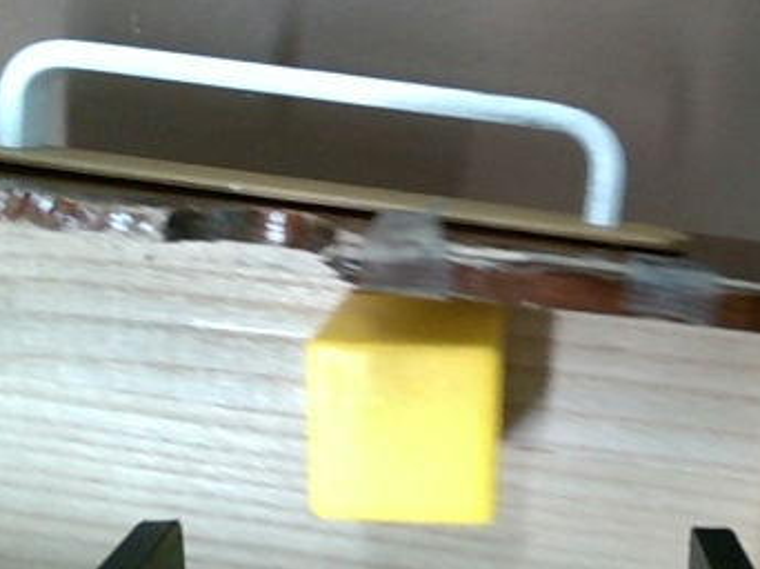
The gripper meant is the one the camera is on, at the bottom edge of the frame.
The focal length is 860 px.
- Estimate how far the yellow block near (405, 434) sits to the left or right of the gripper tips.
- 13 millimeters to the left.
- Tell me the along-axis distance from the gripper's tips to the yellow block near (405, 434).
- 57 millimeters.
